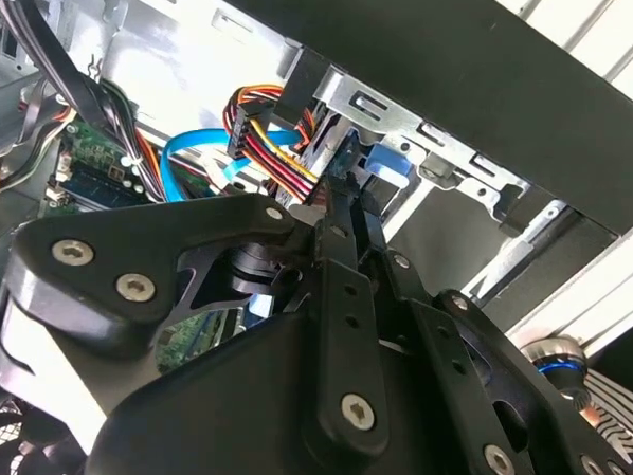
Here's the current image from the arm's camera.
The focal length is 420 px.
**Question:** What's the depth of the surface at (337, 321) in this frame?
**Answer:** 8.3 centimetres.

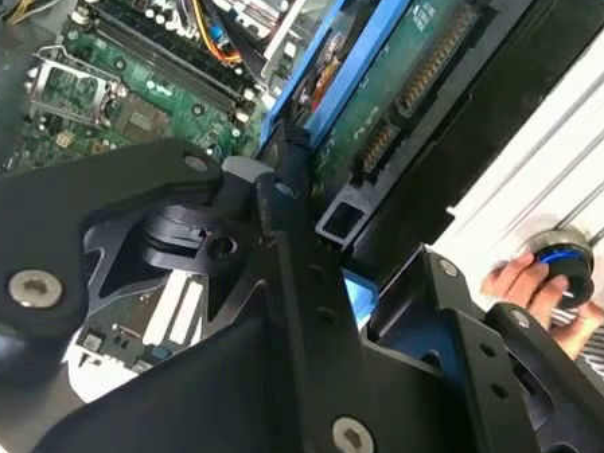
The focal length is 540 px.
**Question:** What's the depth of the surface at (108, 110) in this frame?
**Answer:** 46.9 centimetres.

